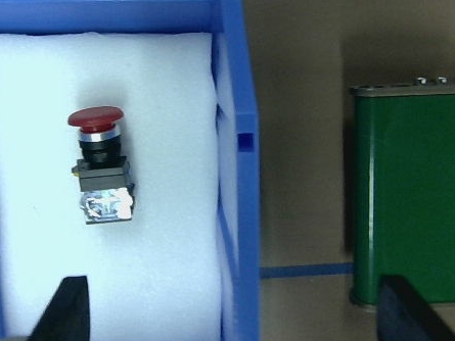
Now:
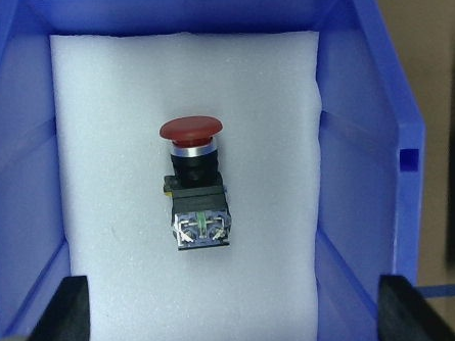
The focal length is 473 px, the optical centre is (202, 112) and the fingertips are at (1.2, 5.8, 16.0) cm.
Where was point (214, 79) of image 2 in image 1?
[120, 73]
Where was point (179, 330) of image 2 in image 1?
[96, 298]
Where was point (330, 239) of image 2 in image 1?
[225, 216]
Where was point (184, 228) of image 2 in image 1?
[91, 204]
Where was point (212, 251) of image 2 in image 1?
[120, 226]
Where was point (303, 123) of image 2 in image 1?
[200, 113]
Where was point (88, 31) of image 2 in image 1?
[6, 30]
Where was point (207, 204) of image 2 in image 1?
[110, 184]
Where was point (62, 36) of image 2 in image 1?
out of view
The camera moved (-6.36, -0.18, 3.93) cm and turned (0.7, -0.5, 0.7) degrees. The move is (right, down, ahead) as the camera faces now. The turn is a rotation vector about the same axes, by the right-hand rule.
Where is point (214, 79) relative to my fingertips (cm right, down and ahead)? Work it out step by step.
Match in image 1: (120, 73)
Lens distortion: small
Without the rotation = (120, 73) rotated by (-0.7, 0.5, -0.7) degrees = (124, 80)
Parallax in x = 124 - 214 = -90 px
Pixels from centre = 124 - 202 = -78 px
Depth = (focal length · move right - pixels from centre · move ahead) / parallax = (473 · (-6.36) - (-78) · 3.93) / (-90) = (-3008.28 - (-306.54)) / (-90) = -2701.74 / (-90) = 30.0 cm
Right of the camera = (x - centre x) · depth / focal length = (214 - 202) · 30.0 / 473 = 0.8 cm
Down from the camera = (y - centre y) · depth / focal length = (79 - 112) · 30.0 / 473 = -2.1 cm
Offset = (right, down, depth) - fingertips = (0.8, -2.1, 30.0) - (1.2, 5.8, 16.0) = (-0.4, -7.9, 14.0) cm
Between the fingers? no
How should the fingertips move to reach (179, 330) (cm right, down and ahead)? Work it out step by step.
Match in image 1: (96, 298)
Lens distortion: small
Without the rotation = (96, 298) rotated by (-0.7, 0.5, -0.7) degrees = (102, 306)
Parallax in x = 102 - 179 = -77 px
Pixels from centre = 102 - 202 = -100 px
Depth = (focal length · move right - pixels from centre · move ahead) / parallax = (473 · (-6.36) - (-100) · 3.93) / (-77) = (-3008.28 - (-393)) / (-77) = -2615.28 / (-77) = 34.0 cm
Right of the camera = (x - centre x) · depth / focal length = (179 - 202) · 34.0 / 473 = -1.7 cm
Down from the camera = (y - centre y) · depth / focal length = (330 - 112) · 34.0 / 473 = 15.7 cm
Offset = (right, down, depth) - fingertips = (-1.7, 15.7, 34.0) - (1.2, 5.8, 16.0) = (-2.9, 9.9, 18.0) cm
Between the fingers? no
